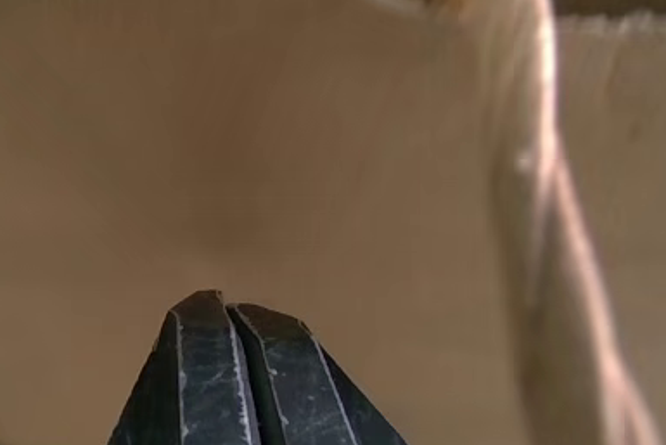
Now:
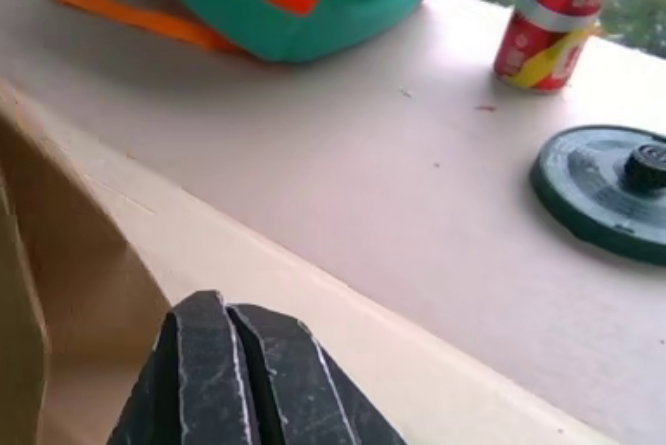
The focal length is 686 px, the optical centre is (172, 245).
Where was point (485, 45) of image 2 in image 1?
out of view
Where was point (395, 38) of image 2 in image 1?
out of view
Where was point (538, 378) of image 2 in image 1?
out of view
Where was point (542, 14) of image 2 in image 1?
out of view
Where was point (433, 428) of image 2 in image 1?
out of view
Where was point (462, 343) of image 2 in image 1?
out of view
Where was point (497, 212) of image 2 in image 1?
out of view
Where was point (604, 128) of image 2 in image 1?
out of view
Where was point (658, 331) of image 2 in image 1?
out of view
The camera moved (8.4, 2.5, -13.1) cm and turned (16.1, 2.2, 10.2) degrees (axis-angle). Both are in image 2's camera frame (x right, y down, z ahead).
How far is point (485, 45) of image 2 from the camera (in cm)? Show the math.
Same point in image 1: out of view, so can't triangulate
Depth ≈ 54.5 cm
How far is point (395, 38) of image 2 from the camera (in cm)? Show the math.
Same point in image 1: out of view, so can't triangulate
Depth ≈ 54.9 cm
